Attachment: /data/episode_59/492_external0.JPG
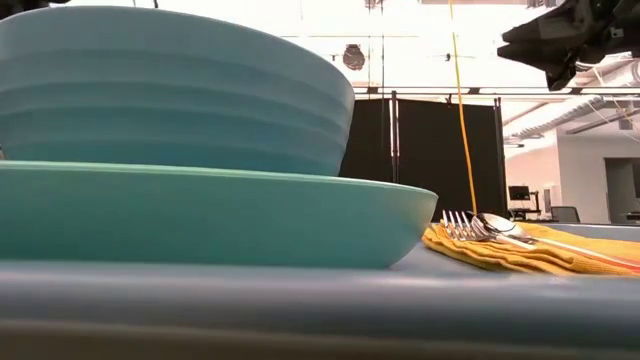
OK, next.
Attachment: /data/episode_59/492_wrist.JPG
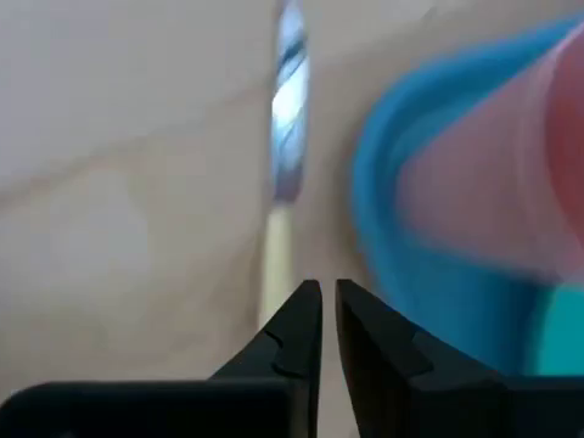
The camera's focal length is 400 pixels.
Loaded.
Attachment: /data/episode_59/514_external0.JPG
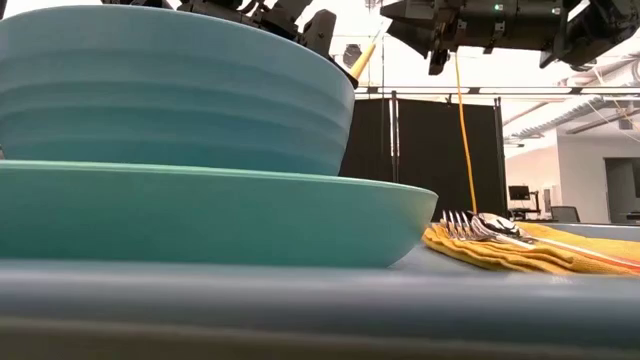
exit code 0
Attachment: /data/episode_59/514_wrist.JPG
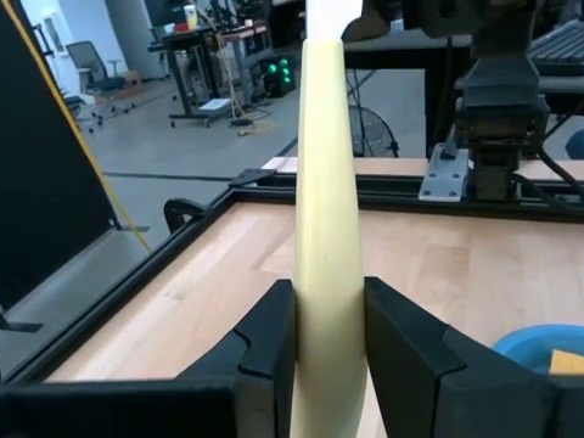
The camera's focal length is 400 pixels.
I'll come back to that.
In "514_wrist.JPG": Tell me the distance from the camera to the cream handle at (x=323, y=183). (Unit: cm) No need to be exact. about 11 cm
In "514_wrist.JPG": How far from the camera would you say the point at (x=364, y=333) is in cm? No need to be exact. about 10 cm
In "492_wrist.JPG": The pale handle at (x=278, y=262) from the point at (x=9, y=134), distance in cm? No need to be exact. about 14 cm
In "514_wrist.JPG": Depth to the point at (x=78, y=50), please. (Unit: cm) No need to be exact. about 525 cm
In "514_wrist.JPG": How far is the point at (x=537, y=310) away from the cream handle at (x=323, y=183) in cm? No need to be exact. about 32 cm
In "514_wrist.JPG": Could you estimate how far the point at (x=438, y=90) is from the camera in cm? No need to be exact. about 87 cm
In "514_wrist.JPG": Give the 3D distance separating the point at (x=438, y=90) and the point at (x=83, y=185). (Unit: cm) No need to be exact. about 209 cm
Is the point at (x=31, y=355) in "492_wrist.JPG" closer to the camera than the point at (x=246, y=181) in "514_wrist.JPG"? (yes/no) yes
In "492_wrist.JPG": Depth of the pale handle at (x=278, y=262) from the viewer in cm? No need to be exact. about 20 cm
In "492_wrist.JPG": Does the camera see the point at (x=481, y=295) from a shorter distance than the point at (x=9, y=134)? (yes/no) no
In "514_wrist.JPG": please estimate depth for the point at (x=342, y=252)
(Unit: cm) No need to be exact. about 10 cm
